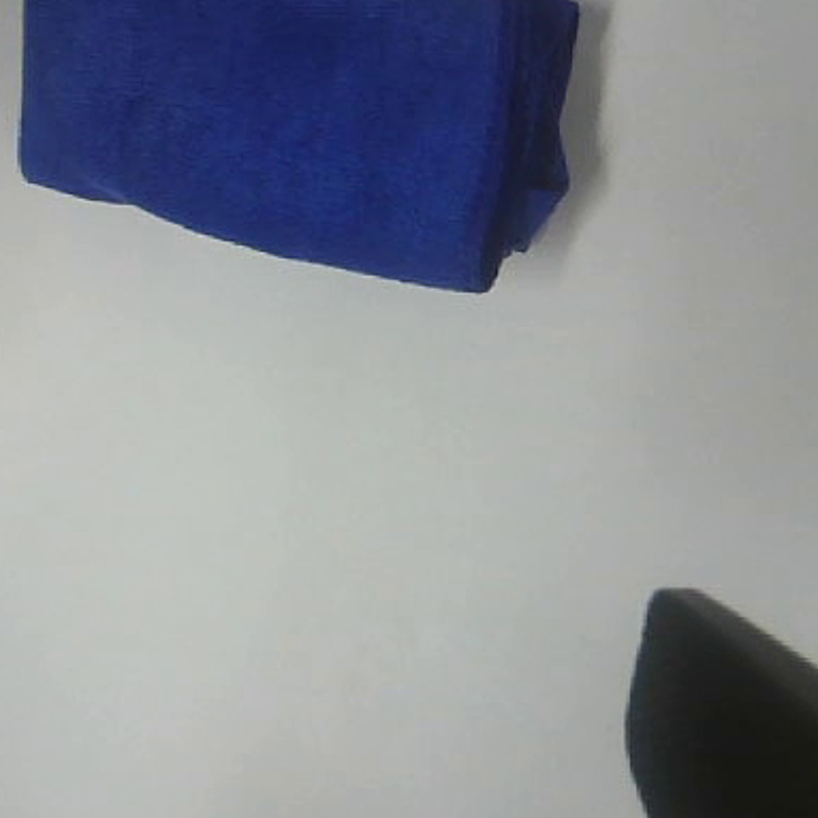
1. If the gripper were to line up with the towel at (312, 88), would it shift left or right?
right
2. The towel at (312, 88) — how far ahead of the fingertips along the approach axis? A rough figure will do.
19 cm
